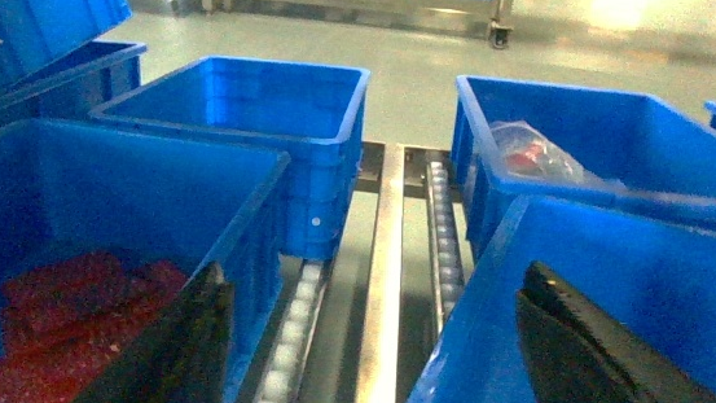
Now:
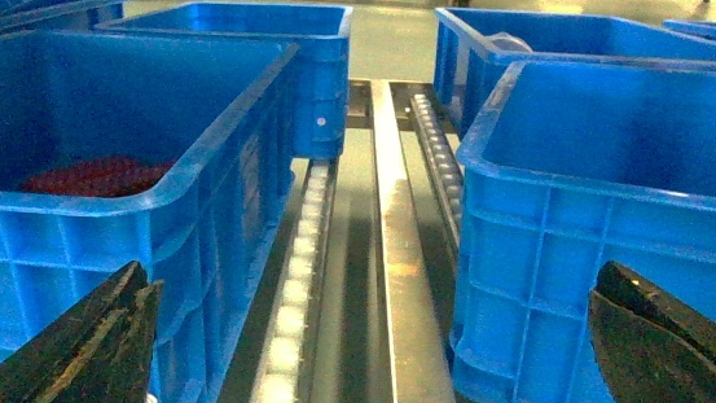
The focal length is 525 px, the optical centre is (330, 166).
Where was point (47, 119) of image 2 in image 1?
[38, 208]
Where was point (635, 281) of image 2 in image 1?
on the gripper
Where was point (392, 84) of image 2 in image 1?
[409, 149]
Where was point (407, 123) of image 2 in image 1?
[420, 191]
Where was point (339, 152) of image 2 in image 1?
[336, 247]
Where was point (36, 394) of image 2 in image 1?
on the gripper
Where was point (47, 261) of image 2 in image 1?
out of view
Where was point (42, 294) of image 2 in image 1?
out of view
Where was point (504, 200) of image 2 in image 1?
out of view
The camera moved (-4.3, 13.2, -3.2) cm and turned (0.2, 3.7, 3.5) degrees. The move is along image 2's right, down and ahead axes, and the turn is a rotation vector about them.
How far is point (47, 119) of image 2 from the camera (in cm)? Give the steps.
Match in image 1: (38, 208)
Lens distortion: small
Without the rotation = (38, 208) rotated by (-0.2, -3.7, -3.5) degrees = (-5, 231)
Disparity in y = 231 - 119 = 112 px
Pixels from centre = 231 - 166 = 65 px
Depth = (focal length * move down - pixels from centre * move ahead) / disparity = (525 * 13.2 - 65 * (-3.2)) / 112 = (6930 - (-208)) / 112 = 7138 / 112 = 63.7 cm
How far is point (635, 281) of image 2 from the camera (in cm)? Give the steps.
Match in image 1: it moves with the camera, so can't triangulate
Depth by eye ≈ 9.3 cm
